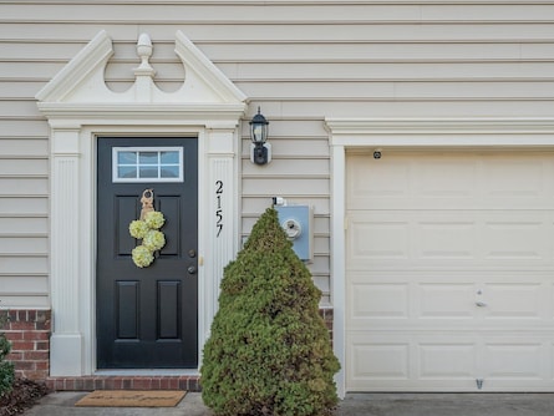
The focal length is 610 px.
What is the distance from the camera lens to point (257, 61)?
212 inches

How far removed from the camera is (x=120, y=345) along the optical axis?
5462 mm

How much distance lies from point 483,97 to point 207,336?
10.4ft

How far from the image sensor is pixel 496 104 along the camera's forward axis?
5.22 metres

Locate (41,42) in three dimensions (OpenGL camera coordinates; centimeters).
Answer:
(-206, 145, -551)

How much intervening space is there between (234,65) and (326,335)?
2473mm

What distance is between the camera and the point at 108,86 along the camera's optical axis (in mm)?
5456

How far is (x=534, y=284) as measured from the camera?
5.33m

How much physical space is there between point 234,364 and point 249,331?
0.25 meters

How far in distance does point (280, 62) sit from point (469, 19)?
1.69 m

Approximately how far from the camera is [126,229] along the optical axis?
5.47 meters

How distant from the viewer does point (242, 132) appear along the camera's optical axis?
17.6ft

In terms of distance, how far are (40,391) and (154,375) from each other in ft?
3.07

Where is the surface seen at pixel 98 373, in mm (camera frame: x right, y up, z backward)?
(-1555, -1446, -5434)

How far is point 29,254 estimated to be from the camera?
5.48m

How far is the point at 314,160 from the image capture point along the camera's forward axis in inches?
209

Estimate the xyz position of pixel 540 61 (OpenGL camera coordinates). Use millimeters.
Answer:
(2296, 1274, -5199)

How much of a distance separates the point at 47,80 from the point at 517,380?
493 centimetres
